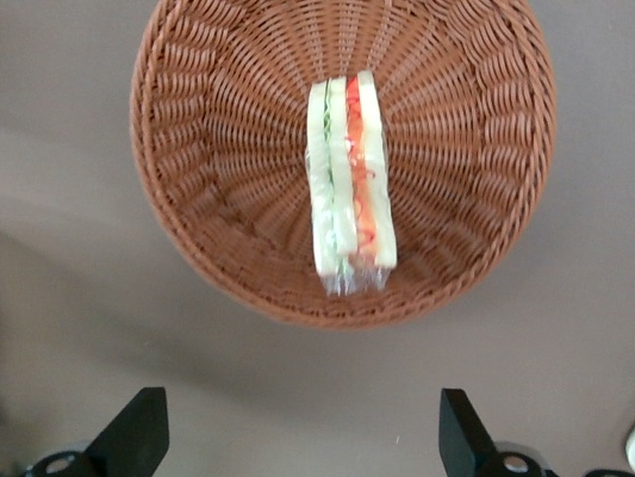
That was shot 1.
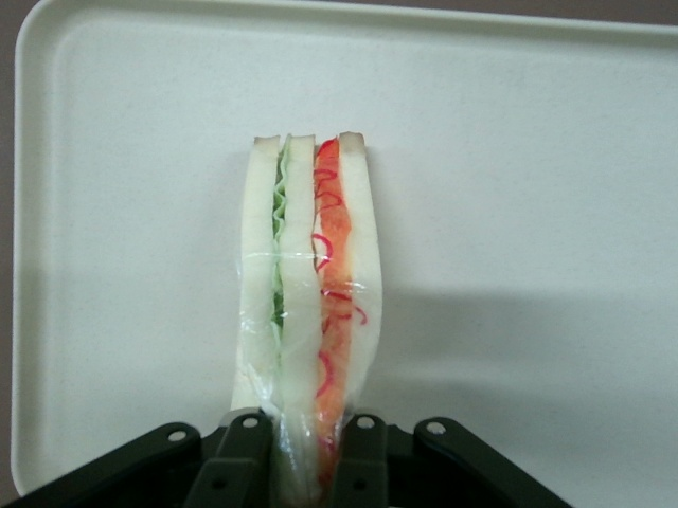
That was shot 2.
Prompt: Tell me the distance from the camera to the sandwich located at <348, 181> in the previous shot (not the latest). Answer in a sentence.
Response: The distance from the camera to the sandwich located at <348, 181> in the previous shot (not the latest) is 291 mm.

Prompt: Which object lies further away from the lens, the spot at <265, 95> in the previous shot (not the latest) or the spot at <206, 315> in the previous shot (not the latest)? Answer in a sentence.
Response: Of the spot at <265, 95> in the previous shot (not the latest) and the spot at <206, 315> in the previous shot (not the latest), the camera is farther from the spot at <206, 315> in the previous shot (not the latest).

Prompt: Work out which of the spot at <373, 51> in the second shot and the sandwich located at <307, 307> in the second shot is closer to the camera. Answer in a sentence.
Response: The nearer to the camera, of the spot at <373, 51> in the second shot and the sandwich located at <307, 307> in the second shot, is the sandwich located at <307, 307> in the second shot.

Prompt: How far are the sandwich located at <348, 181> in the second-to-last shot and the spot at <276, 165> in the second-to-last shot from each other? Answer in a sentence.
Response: Between the sandwich located at <348, 181> in the second-to-last shot and the spot at <276, 165> in the second-to-last shot, the distance is 96 mm.

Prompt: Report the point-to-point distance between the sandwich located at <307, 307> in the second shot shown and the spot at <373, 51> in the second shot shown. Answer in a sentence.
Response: The Euclidean distance from the sandwich located at <307, 307> in the second shot shown to the spot at <373, 51> in the second shot shown measures 131 mm.

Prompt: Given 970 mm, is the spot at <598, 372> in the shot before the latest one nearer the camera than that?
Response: yes

